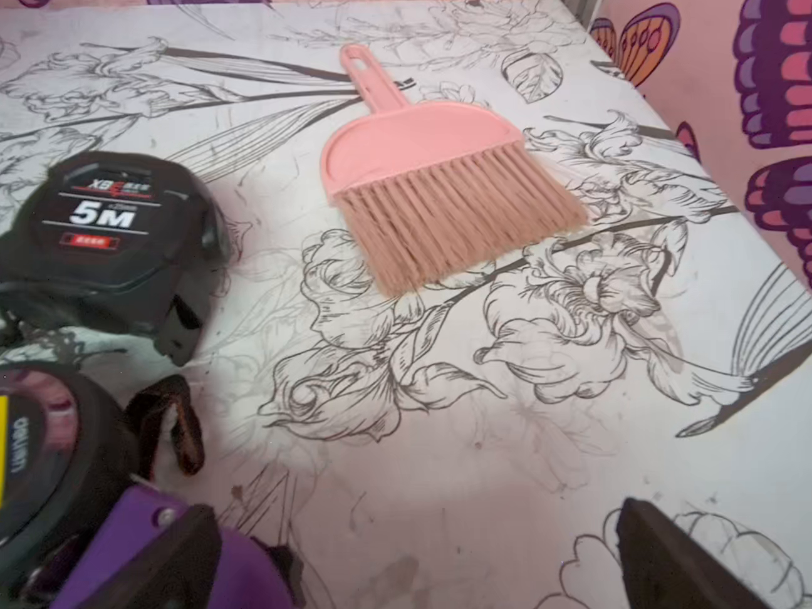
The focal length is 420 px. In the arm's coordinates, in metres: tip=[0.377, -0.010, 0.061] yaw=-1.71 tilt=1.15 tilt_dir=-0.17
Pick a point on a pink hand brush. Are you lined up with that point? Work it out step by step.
Pink hand brush: at (440, 189)
Where the gripper would land, going straight down: (410, 565)
Offset right in the picture ≈ 0.011 m
Offset up in the picture ≈ 0.154 m
Picture right, in the arm's axes = (cos(yaw), sin(yaw)) = (cos(-1.71), sin(-1.71)) = (-0.139, -0.990)
Picture up, in the arm's axes = (-sin(yaw), cos(yaw)) = (0.990, -0.139)
Move = offset right * picture right + offset up * picture up = 0.011 * (-0.139, -0.990) + 0.154 * (0.990, -0.139) = (0.151, -0.032) m
Target = tip + move = (0.377, -0.010) + (0.151, -0.032) = (0.528, -0.042) m
Length of the move = sqrt(0.151^2 + (-0.032)^2) = 0.154 m
Lined up (within 0.02 m)? 0.154 >= 0.02, so no
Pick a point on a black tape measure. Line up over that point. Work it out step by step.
Black tape measure: at (110, 257)
Where the gripper would land, going straight down: (410, 565)
Offset right in the picture ≈ -0.107 m
Offset up in the picture ≈ 0.077 m
Picture right, in the arm's axes = (cos(yaw), sin(yaw)) = (cos(-1.71), sin(-1.71)) = (-0.139, -0.990)
Picture up, in the arm's axes = (-sin(yaw), cos(yaw)) = (0.990, -0.139)
Move = offset right * picture right + offset up * picture up = -0.107 * (-0.139, -0.990) + 0.077 * (0.990, -0.139) = (0.091, 0.095) m
Target = tip + move = (0.377, -0.010) + (0.091, 0.095) = (0.468, 0.085) m
Length of the move = sqrt(0.091^2 + 0.095^2) = 0.132 m
Lined up already (within 0.02 m)? 0.132 >= 0.02, so no
